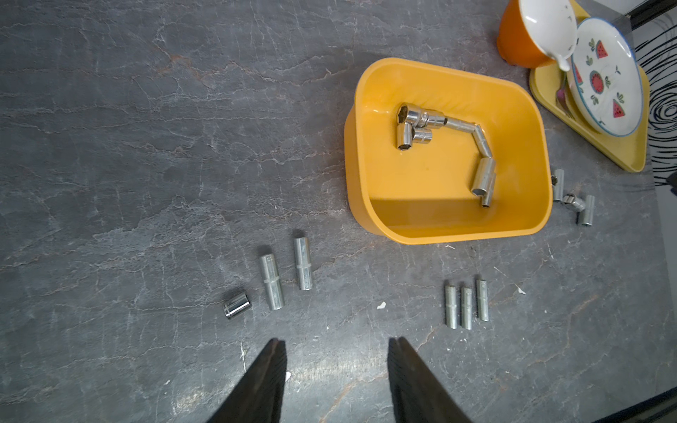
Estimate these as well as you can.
So which is further, the surface at <563, 341> or the surface at <422, 179>?
Answer: the surface at <563, 341>
What's the spatial distance between the surface at <422, 179> and the surface at <100, 357>?
Answer: 34.4 cm
Give me the depth of the surface at <196, 131>.
Answer: 22.3 cm
which is nearer, the surface at <100, 357> or the surface at <467, 390>
Answer: the surface at <100, 357>
how far is it the surface at <196, 131> to the surface at <563, 341>
Answer: 55.0 cm
Please determine how far apart the surface at <596, 334> and the surface at <467, 390> are.
Answer: 27.2 cm
